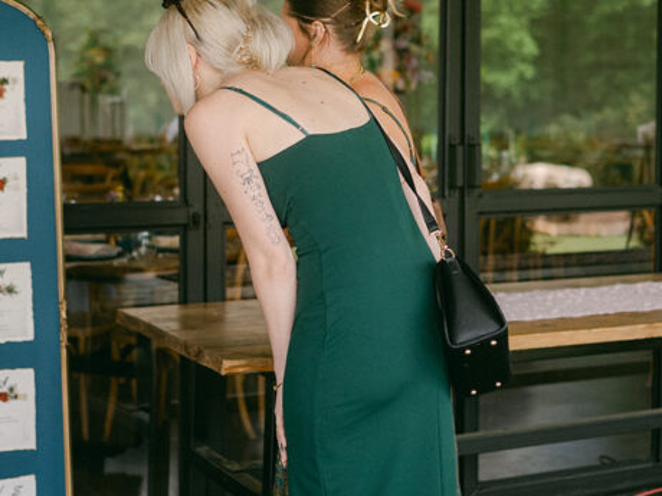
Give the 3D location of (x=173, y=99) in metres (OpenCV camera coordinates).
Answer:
(-0.36, -0.34, 2.76)

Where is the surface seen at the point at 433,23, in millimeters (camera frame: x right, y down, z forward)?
(733, -1600, 8599)

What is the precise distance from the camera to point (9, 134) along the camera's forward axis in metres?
3.54

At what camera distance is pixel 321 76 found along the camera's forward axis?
2613mm

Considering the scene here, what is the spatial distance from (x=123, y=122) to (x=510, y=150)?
13.6 ft

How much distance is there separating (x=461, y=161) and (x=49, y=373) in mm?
1708

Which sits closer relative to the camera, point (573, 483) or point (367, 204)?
point (367, 204)

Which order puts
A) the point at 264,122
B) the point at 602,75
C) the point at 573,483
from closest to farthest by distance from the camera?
the point at 264,122, the point at 573,483, the point at 602,75

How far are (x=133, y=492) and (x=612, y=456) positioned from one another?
6.46ft

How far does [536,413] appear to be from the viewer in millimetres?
5186

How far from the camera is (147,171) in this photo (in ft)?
21.8

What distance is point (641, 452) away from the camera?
4.99 meters

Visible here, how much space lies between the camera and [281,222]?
2.53 meters

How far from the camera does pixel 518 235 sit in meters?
4.99

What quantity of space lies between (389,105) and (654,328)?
1.13 meters

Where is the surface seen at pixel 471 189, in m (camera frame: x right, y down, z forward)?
(0.52, -0.22, 4.52)

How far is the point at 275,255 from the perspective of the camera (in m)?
2.51

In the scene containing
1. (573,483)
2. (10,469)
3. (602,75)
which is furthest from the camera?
(602,75)

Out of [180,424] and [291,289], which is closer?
[291,289]

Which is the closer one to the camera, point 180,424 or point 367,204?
point 367,204

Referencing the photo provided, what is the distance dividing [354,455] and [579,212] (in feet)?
8.32

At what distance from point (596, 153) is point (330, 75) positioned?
4.52 m

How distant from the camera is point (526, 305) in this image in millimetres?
3921
